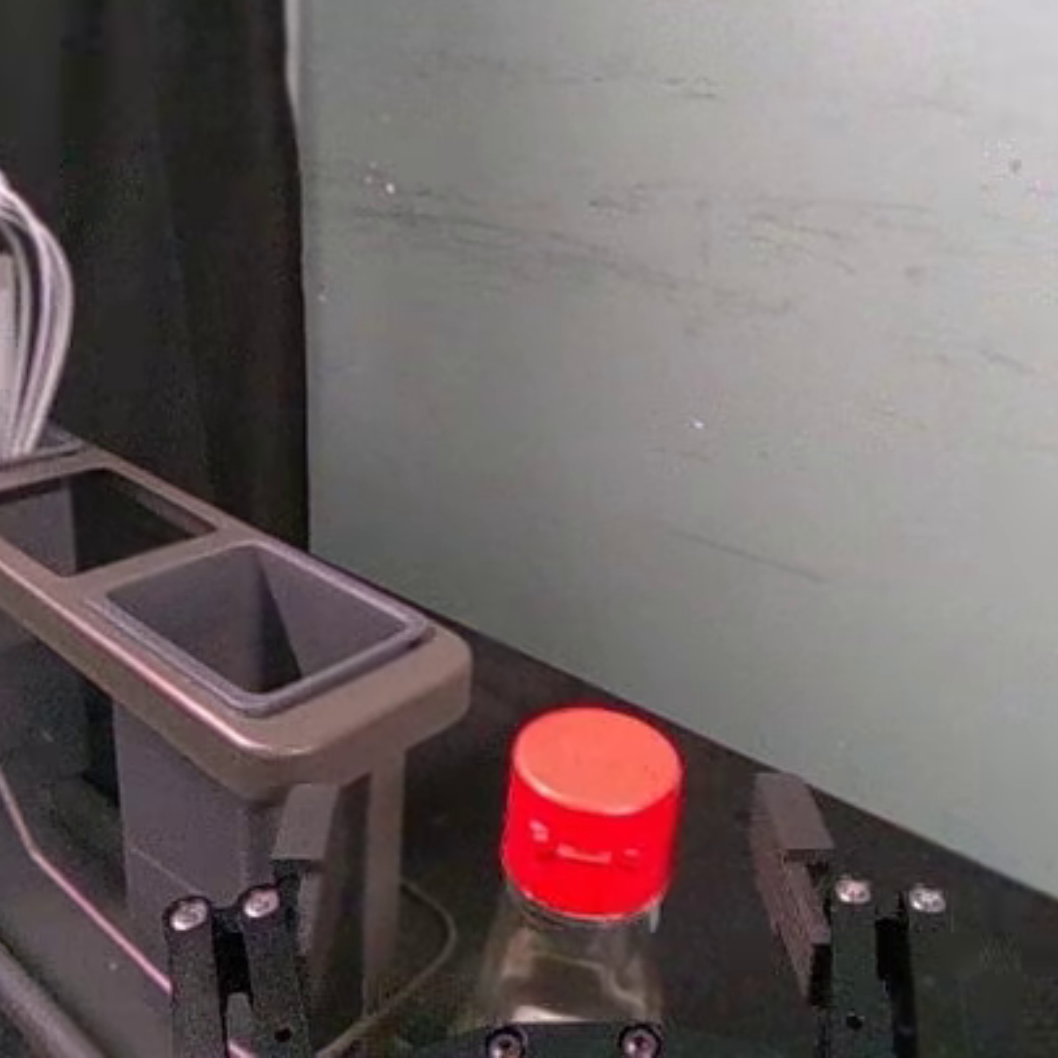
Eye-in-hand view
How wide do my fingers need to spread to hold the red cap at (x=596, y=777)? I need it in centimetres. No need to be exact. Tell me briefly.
To fit around the red cap at (x=596, y=777), the fingers should spread 3 cm.
